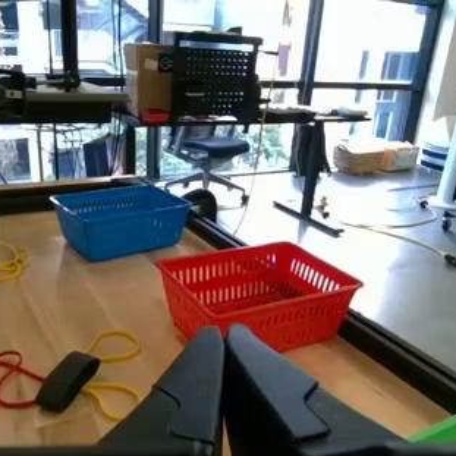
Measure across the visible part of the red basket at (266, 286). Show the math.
Physical span: about 16.6 cm
Opposite edges: (171, 312), (361, 286)
Apparent span = sqrt((361 - 171)^2 + (312 - 286)^2) = 192 px
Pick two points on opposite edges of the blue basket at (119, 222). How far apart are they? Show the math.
Physical span: about 15.5 cm
Opposite edges: (62, 229), (186, 215)
Apparent span = sqrt((186 - 62)^2 + (229 - 215)^2) = 125 px
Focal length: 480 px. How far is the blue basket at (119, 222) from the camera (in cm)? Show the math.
Depth = focal length * physical span / apparent span = 480 * 15.5 / 125 = 59.5 cm
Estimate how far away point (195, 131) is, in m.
3.023
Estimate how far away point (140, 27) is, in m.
3.556
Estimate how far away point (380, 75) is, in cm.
446.5
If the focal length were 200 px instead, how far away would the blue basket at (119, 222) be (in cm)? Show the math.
Depth = focal length * physical span / apparent span = 200 * 15.5 / 125 = 24.8 cm
